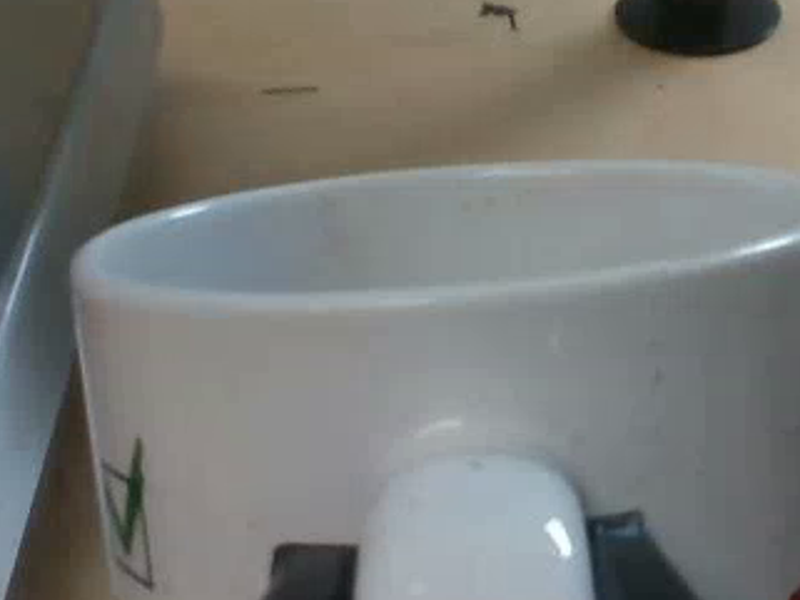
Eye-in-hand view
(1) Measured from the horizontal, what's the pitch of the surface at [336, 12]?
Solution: 0°
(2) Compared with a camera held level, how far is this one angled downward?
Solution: 38°
